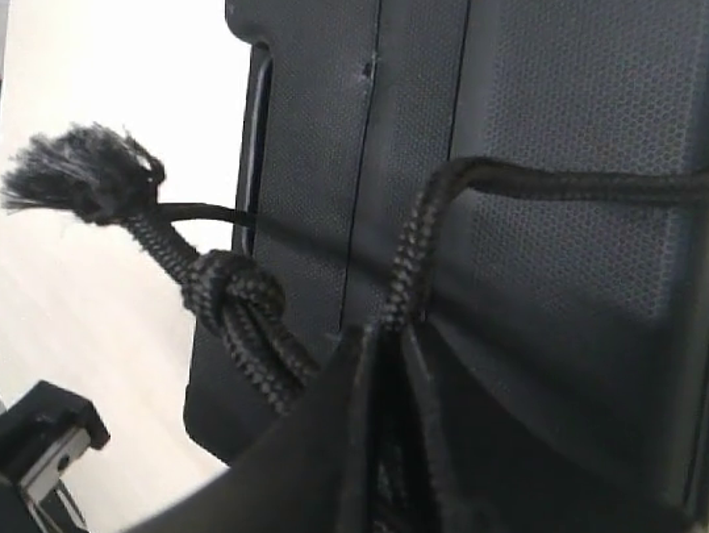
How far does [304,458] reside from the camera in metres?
0.075

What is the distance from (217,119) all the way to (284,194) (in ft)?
0.513

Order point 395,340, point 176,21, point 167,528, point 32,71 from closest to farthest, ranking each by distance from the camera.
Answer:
1. point 167,528
2. point 395,340
3. point 176,21
4. point 32,71

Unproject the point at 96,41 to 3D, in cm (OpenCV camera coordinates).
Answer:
(-20.0, -17.4, 49.8)

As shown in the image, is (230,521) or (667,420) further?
(667,420)

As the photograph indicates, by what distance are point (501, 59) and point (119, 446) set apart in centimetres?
42.5

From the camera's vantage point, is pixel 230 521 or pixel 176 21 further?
pixel 176 21

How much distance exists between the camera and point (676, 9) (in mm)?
154

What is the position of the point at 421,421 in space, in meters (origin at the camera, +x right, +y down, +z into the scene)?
(0.009, 0.020, 0.086)

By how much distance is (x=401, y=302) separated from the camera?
0.383ft

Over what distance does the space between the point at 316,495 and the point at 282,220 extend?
20.0 centimetres

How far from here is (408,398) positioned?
3.95 inches

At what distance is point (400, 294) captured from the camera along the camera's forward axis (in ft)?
0.385

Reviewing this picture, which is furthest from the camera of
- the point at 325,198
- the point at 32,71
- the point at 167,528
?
the point at 32,71

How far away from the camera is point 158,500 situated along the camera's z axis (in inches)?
18.03

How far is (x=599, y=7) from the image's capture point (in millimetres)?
167

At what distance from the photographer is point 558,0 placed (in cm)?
17.4

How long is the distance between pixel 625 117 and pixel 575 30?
28 millimetres

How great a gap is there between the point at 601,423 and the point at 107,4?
0.465m

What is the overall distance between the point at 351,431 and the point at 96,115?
0.486 metres

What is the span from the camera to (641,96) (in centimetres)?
16.1

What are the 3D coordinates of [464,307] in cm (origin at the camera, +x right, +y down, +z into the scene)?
(3.4, 1.2, 19.9)

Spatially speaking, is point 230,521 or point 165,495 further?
point 165,495
